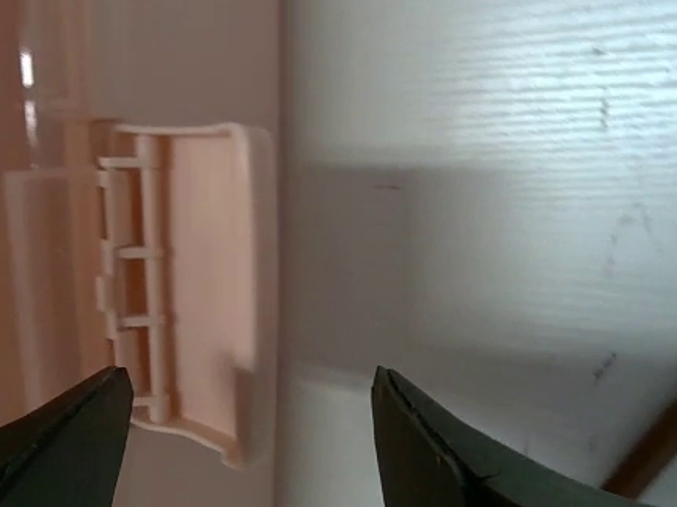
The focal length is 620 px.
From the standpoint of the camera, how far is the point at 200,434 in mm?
160

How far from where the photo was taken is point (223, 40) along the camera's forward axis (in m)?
0.213

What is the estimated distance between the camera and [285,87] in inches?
10.01

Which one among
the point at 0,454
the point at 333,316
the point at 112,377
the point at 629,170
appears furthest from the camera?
the point at 333,316

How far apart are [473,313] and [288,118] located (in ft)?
0.352

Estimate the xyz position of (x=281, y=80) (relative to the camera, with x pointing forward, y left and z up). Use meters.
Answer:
(0.254, 0.023, 0.069)

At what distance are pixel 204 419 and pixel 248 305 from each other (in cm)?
3.7

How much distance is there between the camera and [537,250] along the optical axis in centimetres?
21.1

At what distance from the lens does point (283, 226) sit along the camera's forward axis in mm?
263

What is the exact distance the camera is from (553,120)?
20.4 centimetres

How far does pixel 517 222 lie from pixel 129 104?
0.129 m

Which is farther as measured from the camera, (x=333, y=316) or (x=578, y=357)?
(x=333, y=316)

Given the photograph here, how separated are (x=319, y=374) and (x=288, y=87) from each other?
120 millimetres

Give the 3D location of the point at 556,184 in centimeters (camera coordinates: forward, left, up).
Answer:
(20.5, -6.9, 2.1)

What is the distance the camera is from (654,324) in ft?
0.639

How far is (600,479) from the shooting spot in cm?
20.7

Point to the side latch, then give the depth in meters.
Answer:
[192,295], 0.158 meters

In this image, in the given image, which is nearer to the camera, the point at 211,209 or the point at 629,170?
the point at 211,209
